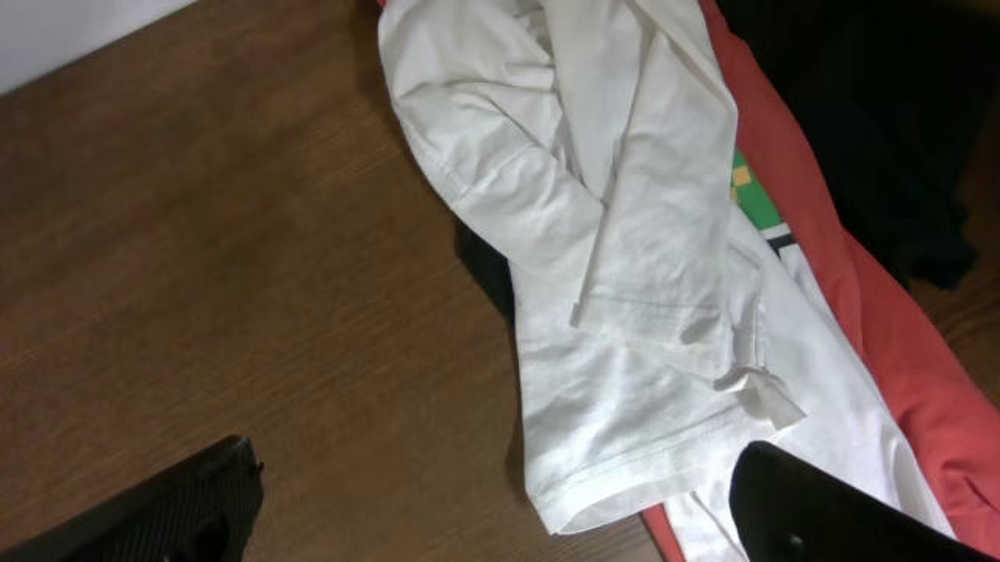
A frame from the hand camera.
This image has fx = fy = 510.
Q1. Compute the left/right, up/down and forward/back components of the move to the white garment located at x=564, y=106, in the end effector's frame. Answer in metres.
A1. Right: 0.035 metres; up: 0.043 metres; forward: 0.211 metres

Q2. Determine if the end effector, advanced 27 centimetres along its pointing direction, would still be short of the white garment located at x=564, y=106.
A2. No

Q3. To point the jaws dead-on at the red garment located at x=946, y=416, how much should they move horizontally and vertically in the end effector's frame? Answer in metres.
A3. Right: 0.236 metres; down: 0.104 metres

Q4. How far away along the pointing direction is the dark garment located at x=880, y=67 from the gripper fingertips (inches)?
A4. 10.2 inches

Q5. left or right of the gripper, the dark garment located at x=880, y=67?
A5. Right

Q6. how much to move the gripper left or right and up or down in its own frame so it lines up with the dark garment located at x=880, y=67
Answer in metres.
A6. Right: 0.232 metres; up: 0.062 metres

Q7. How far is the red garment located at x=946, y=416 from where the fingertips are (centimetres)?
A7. 29.4 centimetres

